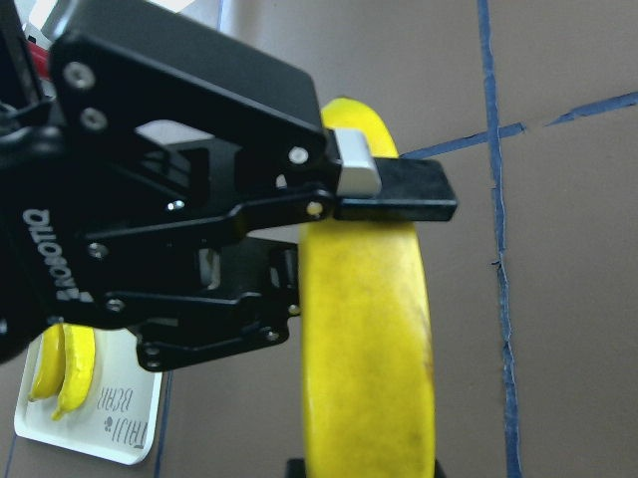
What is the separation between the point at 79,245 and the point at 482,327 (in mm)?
299

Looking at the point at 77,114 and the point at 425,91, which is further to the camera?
the point at 425,91

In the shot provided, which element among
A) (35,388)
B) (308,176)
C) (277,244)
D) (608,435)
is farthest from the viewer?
(35,388)

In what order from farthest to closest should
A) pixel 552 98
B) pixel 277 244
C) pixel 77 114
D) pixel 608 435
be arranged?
pixel 552 98 → pixel 608 435 → pixel 277 244 → pixel 77 114

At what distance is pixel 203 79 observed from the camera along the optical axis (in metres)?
0.107

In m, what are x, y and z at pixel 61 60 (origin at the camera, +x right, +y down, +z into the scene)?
(-0.056, -0.038, 0.099)

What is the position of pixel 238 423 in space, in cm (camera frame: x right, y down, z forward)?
(-8.4, 19.2, 47.5)

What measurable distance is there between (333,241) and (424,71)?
369 millimetres

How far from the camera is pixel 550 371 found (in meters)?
0.317

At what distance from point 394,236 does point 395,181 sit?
17 millimetres

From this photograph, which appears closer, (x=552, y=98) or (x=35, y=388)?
(x=552, y=98)

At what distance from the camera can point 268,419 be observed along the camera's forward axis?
1.484 feet

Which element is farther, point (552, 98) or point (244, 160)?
point (552, 98)

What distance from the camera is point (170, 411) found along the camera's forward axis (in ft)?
1.782

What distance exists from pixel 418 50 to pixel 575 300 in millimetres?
283

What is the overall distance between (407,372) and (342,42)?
487 millimetres

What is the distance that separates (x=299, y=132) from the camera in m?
0.117

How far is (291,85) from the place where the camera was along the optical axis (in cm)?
12.5

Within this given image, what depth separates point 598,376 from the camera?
0.299 metres

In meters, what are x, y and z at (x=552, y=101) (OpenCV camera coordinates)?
(0.185, -0.109, 0.366)

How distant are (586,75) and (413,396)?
0.341m

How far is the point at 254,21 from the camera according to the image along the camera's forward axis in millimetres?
654

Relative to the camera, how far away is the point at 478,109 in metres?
0.404
